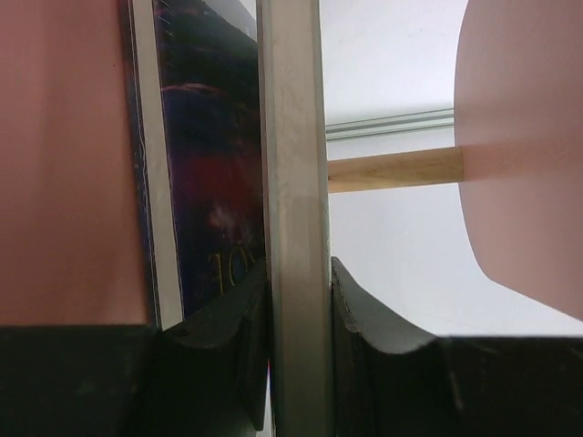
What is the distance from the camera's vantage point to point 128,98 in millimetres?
131

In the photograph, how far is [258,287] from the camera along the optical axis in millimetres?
106

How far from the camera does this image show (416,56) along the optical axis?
0.578 m

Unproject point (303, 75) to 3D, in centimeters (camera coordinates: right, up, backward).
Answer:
(0.2, 4.3, -10.7)

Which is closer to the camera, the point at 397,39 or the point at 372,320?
the point at 372,320

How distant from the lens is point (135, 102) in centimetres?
13.1

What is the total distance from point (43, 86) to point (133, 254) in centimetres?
6.1

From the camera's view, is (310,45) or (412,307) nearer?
(310,45)

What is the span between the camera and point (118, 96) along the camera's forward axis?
0.419 feet

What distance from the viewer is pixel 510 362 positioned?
3.1 cm

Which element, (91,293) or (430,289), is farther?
(430,289)

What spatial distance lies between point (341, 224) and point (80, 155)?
0.690m

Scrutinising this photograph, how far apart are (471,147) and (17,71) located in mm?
259

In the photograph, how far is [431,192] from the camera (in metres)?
0.741

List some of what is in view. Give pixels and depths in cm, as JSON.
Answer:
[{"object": "pale book", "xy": [291, 182], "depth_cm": 10.5}, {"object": "purple galaxy book", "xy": [209, 182], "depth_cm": 15.2}, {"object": "wooden post", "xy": [392, 170], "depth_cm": 29.6}]

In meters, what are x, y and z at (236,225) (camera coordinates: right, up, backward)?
(-0.028, -0.003, -0.165)

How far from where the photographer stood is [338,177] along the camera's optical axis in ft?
1.012

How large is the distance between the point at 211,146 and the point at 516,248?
165 millimetres
